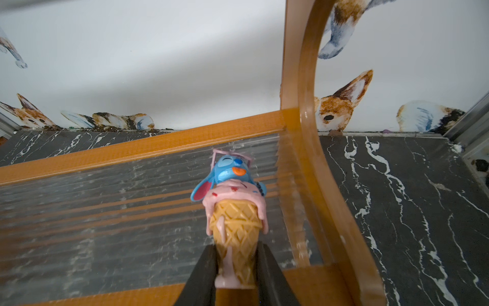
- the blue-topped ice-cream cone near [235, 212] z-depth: 0.092 m
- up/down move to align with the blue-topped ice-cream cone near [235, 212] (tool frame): Up: 0.021 m
